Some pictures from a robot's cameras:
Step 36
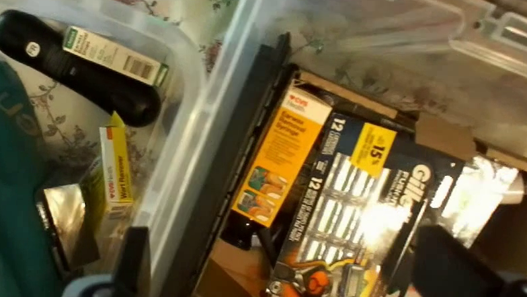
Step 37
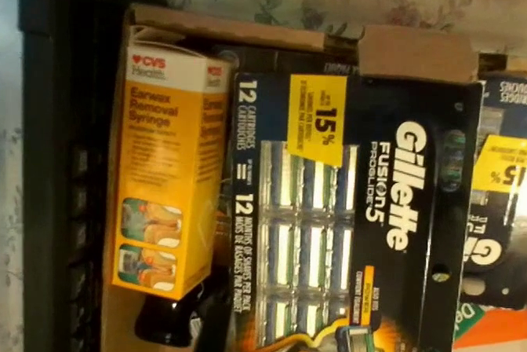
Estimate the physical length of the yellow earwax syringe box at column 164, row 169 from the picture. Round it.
Around 13 centimeters.
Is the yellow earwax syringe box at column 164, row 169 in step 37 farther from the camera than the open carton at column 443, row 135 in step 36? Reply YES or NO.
NO.
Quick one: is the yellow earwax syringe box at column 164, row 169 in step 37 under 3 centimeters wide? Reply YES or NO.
NO.
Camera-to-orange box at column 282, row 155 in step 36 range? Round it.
Around 47 centimeters.
